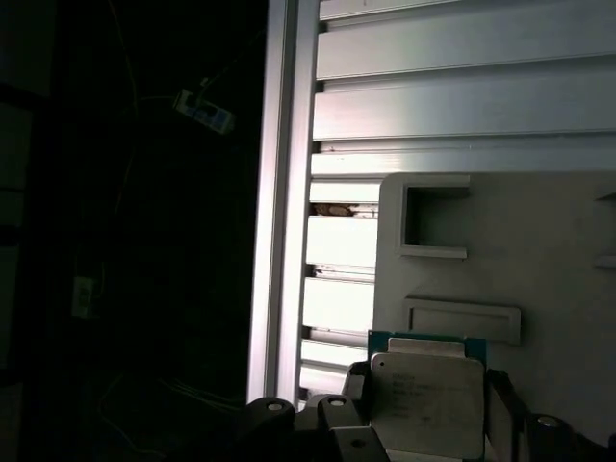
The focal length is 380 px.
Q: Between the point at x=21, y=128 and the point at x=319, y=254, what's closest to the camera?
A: point at x=319, y=254
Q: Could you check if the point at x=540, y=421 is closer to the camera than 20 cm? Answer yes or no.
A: Yes.
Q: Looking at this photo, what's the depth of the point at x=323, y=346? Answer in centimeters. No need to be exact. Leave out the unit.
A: 24
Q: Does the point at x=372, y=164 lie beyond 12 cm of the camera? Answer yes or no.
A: Yes.
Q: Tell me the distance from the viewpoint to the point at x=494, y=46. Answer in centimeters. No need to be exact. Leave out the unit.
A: 21
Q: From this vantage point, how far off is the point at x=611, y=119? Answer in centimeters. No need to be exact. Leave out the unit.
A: 19
